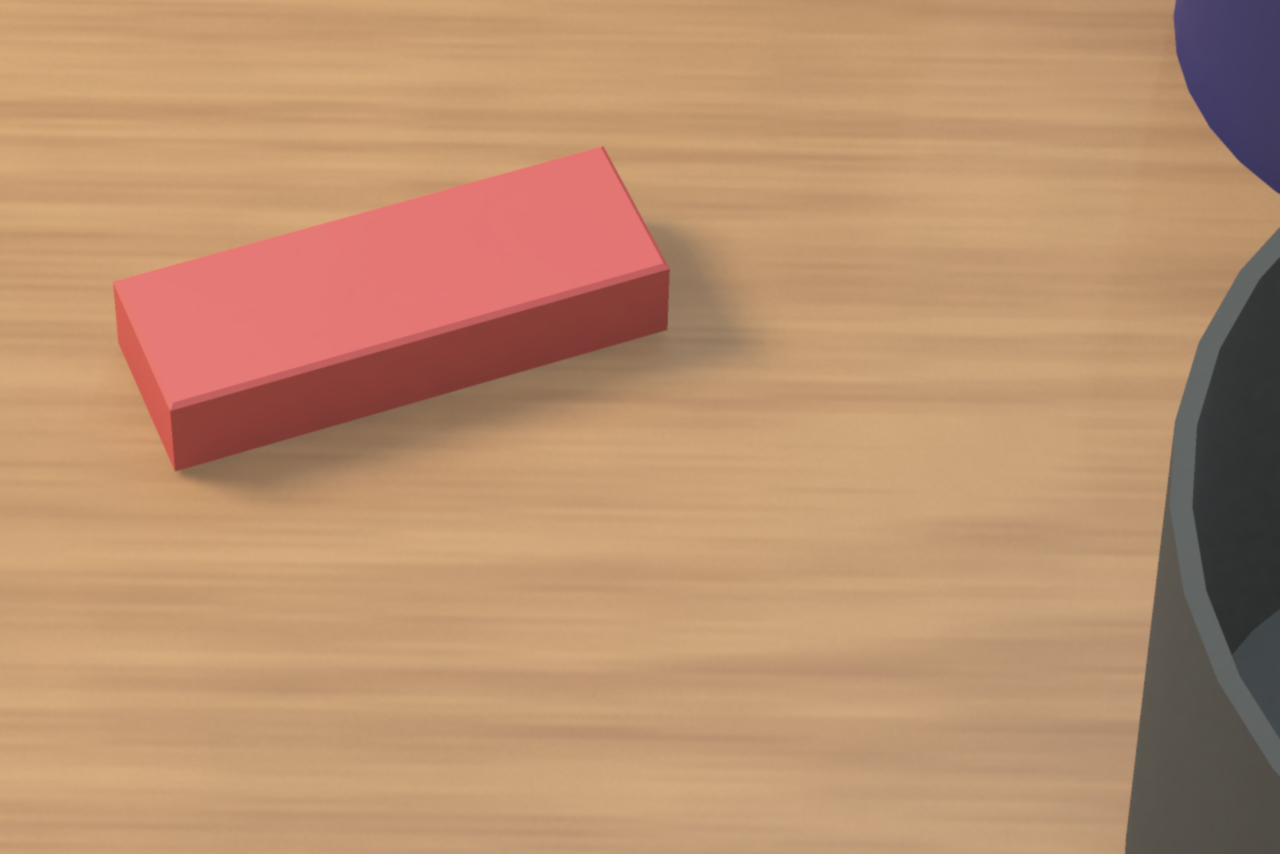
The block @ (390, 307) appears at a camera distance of 78.2 cm.
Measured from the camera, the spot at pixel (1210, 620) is 64.5 cm away.
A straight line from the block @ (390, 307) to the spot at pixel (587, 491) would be 4.3 cm long.
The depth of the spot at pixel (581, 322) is 79.1 cm.
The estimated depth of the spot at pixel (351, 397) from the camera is 78.2 cm.
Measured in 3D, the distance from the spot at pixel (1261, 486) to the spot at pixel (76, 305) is 19.9 cm.
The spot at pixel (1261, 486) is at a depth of 72.9 cm.
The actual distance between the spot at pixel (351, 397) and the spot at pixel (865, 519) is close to 8.3 cm.
